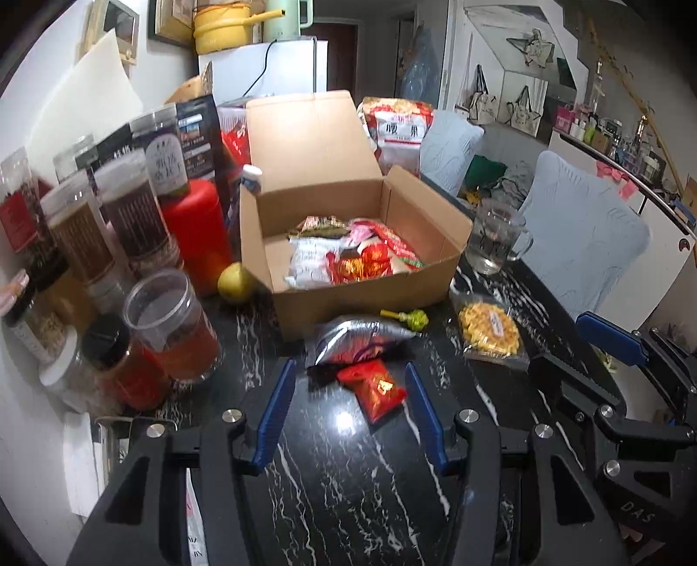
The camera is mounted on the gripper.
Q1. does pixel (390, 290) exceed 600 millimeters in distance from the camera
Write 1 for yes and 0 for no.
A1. 0

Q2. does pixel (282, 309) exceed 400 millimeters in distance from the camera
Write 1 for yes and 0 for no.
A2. 0

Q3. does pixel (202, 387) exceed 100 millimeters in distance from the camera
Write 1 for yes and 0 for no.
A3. 1

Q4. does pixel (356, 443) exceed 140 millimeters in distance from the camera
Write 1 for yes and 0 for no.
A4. 1

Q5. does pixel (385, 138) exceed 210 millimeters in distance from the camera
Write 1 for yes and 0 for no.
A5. 1

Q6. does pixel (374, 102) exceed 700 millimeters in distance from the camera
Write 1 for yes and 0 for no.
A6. 0

